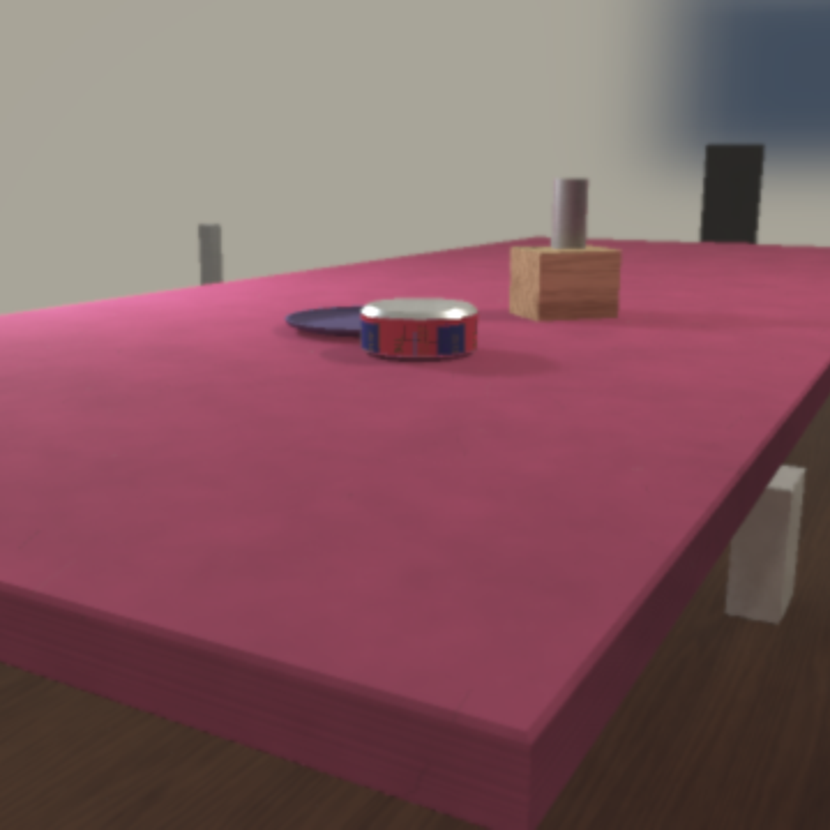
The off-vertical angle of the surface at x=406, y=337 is 0°.
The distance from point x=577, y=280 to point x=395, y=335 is 25.9 cm.
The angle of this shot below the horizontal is 14°.
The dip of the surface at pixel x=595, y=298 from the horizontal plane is 90°.
